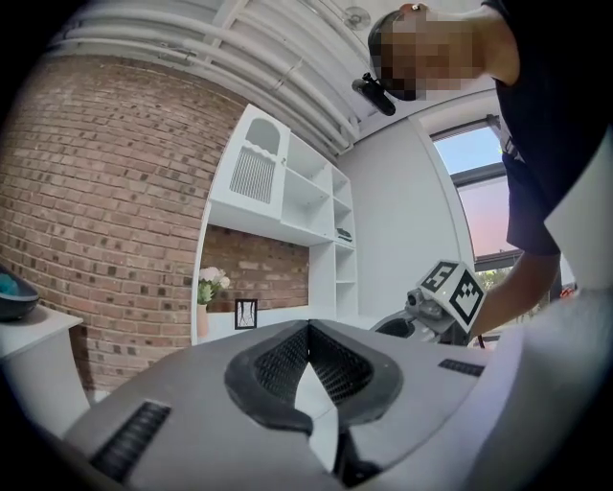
<question>Tell me if pixel column 331, row 254 is nearer to the camera than 600 mm. (yes/no)</question>
<answer>No.</answer>
<question>Let me know the depth of pixel column 307, row 234. (Unit: mm) No need to be exact.</question>
<answer>850</answer>
<question>Tell me the distance from the viewpoint to pixel column 356, row 313. (Unit: mm) No need to be exact.</question>
<answer>1027</answer>
